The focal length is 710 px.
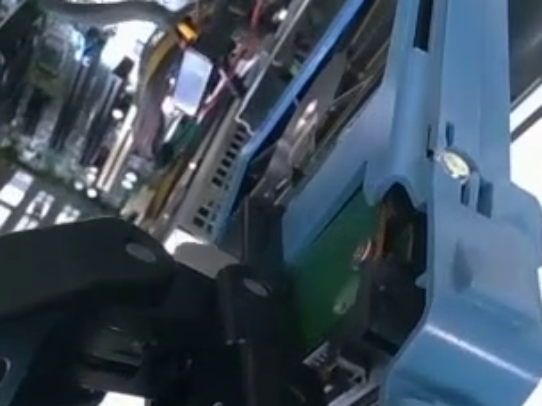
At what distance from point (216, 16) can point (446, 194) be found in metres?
0.246

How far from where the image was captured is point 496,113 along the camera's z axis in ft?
0.413

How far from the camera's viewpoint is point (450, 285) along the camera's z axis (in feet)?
0.310

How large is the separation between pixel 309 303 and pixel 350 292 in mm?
13

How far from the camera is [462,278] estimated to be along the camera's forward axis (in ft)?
0.315

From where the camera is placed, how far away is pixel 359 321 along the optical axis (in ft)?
0.341

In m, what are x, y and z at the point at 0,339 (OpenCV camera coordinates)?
(-0.033, 0.017, 0.086)

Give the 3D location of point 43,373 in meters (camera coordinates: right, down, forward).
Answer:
(-0.031, 0.023, 0.096)

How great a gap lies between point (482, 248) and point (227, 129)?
0.817ft

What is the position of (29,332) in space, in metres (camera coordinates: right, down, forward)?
(-0.031, 0.016, 0.089)

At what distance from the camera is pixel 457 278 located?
96mm

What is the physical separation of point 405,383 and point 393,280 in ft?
0.053

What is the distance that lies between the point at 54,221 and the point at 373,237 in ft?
1.397

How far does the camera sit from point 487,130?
0.121 m

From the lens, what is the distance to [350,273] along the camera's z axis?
0.378ft

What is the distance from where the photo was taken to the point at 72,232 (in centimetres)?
10.3

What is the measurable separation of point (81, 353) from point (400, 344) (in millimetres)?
45

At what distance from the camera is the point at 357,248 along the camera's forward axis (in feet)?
0.385
